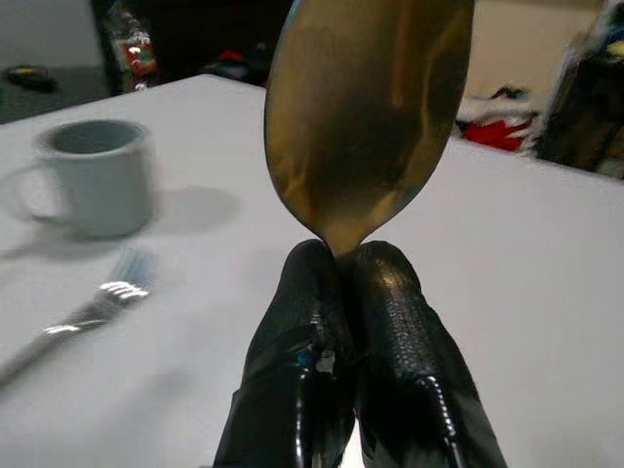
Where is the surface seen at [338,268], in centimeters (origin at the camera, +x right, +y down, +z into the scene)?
(0.7, 1.0, 9.6)

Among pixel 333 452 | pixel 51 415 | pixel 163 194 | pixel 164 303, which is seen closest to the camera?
pixel 333 452

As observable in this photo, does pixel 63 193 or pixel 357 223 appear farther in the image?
pixel 63 193

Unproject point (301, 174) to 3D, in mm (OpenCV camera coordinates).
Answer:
(-2, -12, 89)

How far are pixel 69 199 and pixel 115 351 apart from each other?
137 mm

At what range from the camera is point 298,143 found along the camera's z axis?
0.285ft

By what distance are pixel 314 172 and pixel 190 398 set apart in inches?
7.63

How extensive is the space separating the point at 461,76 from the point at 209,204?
1.130 feet

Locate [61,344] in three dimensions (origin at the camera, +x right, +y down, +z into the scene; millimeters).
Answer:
(-161, 76, 256)

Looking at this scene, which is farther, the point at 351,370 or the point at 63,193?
the point at 63,193

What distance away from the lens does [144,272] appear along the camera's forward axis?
12.41 inches

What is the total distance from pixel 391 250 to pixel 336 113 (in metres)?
0.034

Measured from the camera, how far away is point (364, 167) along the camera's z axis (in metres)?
0.092

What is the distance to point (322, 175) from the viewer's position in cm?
9.0

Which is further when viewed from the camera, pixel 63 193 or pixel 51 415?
pixel 63 193

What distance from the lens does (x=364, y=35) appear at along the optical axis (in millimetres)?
81

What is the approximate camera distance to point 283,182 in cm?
8.9

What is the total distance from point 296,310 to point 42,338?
0.264 metres

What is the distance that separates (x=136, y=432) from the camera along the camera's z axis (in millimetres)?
213

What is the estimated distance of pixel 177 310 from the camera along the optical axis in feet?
0.934

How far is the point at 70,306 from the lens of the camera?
28.4cm

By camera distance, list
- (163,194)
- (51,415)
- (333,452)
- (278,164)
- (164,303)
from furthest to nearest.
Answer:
(163,194) → (164,303) → (51,415) → (278,164) → (333,452)

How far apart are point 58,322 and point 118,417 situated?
94 millimetres
